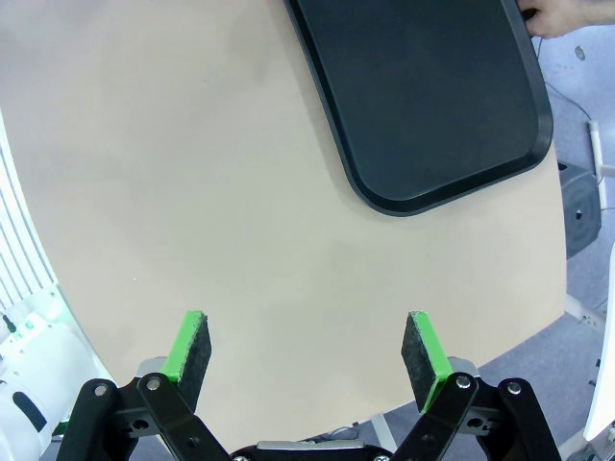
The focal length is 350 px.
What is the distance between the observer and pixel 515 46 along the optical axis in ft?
1.002

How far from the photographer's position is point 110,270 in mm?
318

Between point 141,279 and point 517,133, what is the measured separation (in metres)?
0.436

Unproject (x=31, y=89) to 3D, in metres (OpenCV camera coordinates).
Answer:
(-0.295, -0.158, 0.259)

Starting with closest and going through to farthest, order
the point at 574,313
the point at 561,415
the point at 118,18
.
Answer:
the point at 118,18, the point at 574,313, the point at 561,415

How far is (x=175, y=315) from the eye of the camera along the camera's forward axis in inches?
13.29

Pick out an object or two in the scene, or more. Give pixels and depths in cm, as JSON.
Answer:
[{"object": "tray", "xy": [423, 96], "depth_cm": 31.1}]

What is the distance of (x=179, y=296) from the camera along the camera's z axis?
0.333 m

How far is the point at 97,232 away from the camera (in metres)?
0.307

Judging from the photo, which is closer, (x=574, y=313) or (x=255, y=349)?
(x=255, y=349)

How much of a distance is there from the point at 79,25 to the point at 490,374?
6.263ft

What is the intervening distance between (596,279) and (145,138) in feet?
7.045

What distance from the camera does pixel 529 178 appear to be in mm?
350

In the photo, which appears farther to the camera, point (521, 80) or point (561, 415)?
point (561, 415)

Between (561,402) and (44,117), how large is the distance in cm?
270.6

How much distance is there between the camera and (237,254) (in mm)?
331

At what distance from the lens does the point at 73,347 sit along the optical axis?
437mm

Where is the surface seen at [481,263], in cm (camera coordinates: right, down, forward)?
(20.0, 2.9, 36.7)
